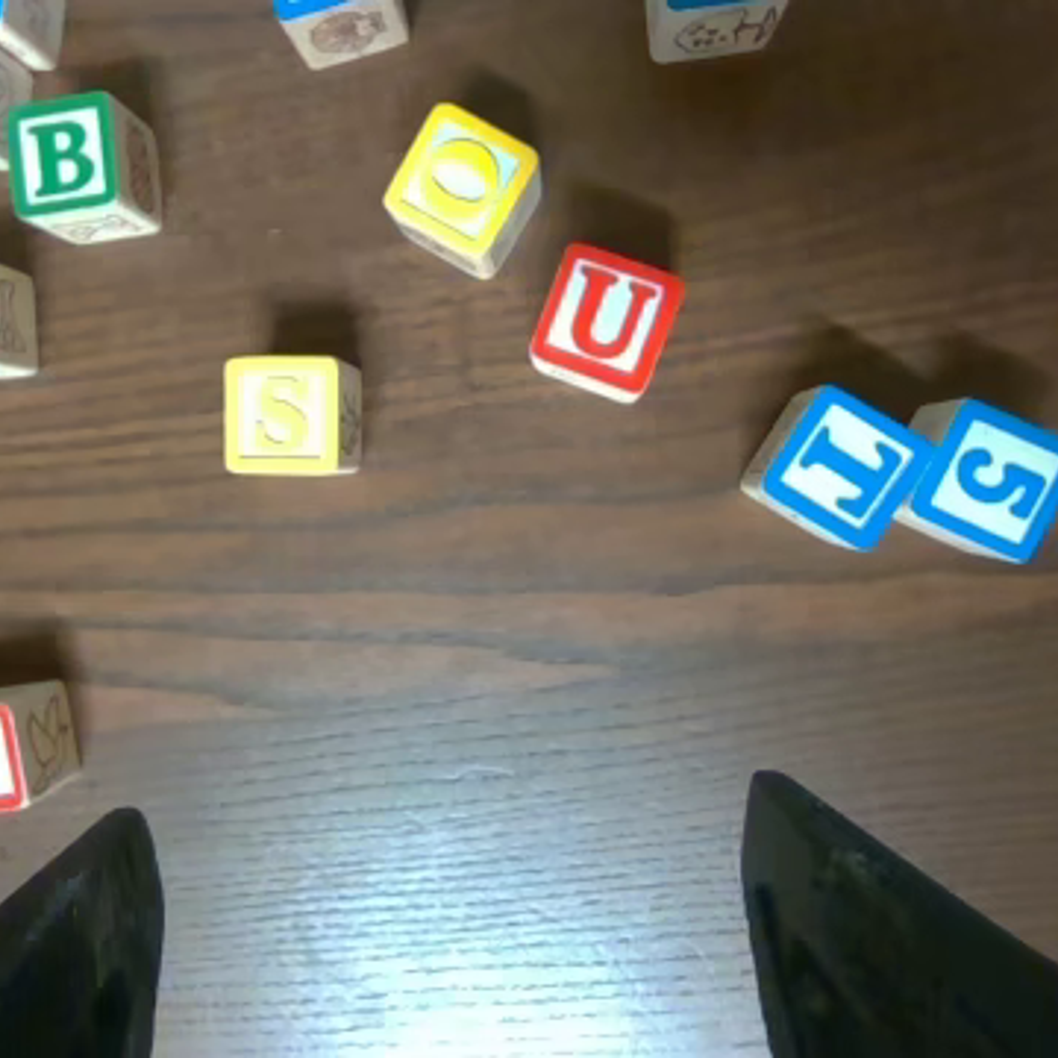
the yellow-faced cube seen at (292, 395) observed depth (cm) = 24.6
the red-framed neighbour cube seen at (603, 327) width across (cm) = 3.0
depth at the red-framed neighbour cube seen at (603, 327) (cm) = 23.3
